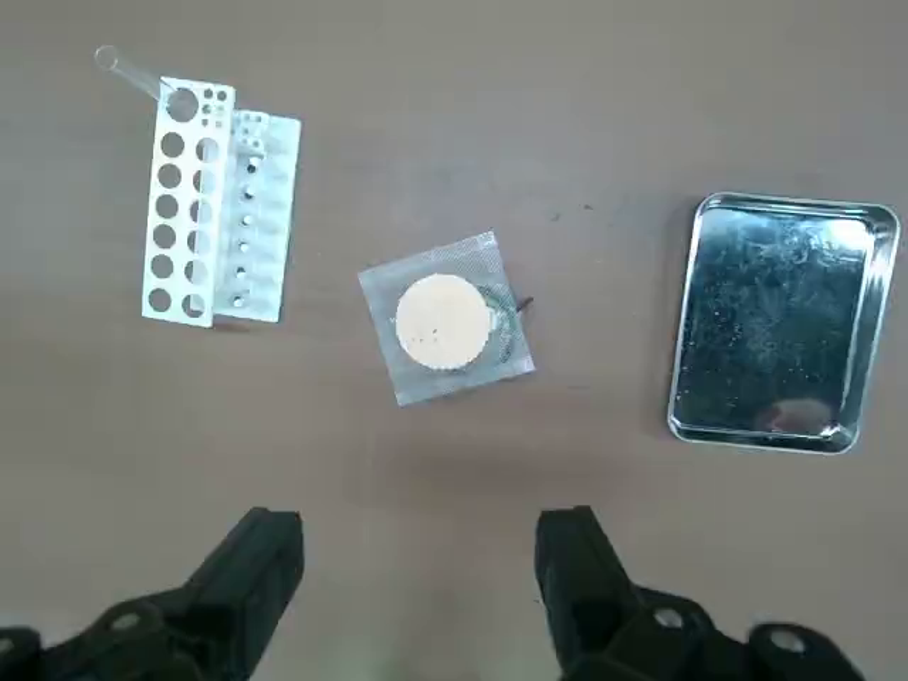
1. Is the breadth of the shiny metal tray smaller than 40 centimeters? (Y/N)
Y
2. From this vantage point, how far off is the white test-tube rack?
50.6 centimeters
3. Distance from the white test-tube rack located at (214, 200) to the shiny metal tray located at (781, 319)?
58.7 centimeters
